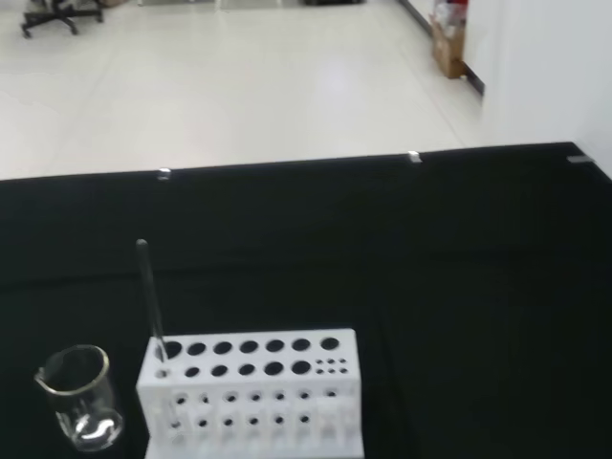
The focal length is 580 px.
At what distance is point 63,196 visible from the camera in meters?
1.093

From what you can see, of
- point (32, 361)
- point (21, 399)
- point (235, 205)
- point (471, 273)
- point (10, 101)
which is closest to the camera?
point (21, 399)

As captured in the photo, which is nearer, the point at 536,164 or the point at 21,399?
the point at 21,399

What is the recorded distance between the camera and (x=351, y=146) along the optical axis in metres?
2.933

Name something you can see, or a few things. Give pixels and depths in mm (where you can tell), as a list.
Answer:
- thin clear glass rod [151, 301]
- small clear glass beaker [81, 396]
- white plastic test tube rack [253, 394]: 647 mm

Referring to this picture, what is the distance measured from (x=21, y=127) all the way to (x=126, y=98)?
60.6cm

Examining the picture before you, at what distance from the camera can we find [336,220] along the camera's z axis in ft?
3.285

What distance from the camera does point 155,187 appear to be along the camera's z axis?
1.111 metres

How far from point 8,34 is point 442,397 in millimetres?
5035

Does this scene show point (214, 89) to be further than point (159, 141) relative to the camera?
Yes

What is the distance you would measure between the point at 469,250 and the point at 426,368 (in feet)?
0.874

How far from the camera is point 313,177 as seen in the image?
113.0 cm

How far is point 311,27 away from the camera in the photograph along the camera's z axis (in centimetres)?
465.0

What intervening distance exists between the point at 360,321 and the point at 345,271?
0.113 meters

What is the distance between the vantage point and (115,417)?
2.101 ft

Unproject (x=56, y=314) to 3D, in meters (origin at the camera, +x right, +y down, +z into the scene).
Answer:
(-0.351, 0.118, 0.824)

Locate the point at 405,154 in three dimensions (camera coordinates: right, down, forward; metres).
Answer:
(0.201, -0.156, 1.202)

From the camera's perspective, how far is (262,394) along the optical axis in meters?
0.639
